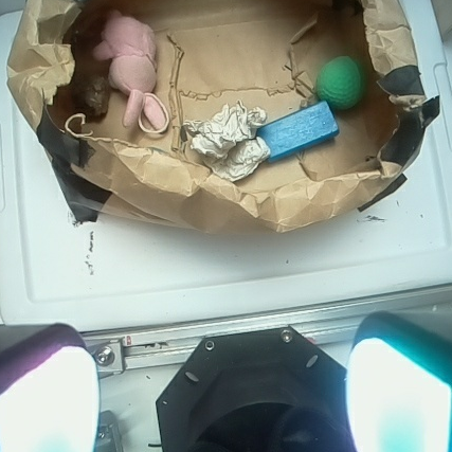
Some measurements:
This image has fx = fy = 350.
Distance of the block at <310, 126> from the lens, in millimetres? The depth is 276 mm.
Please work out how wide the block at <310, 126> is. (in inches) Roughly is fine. I'd estimate 1 in.
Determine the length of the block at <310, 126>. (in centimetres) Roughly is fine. That's around 6 cm.
